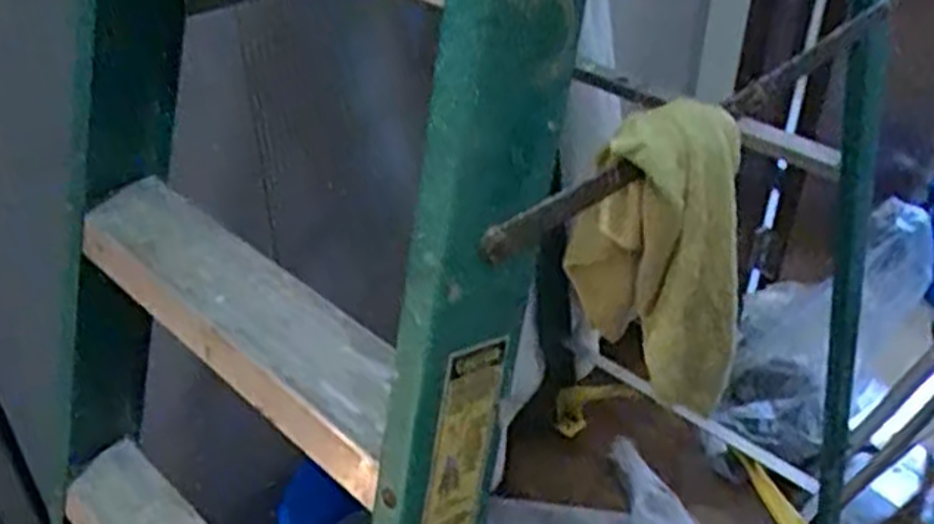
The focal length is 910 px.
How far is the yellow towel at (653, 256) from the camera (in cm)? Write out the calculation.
Edges: (675, 98), (667, 406)
Actual span ≈ 21.1 cm
Apparent span = sqrt((675 - 667)^2 + (406 - 98)^2) = 308 px
Depth = focal length * actual span / apparent span = 910 * 21.1 / 308 = 62.3 cm
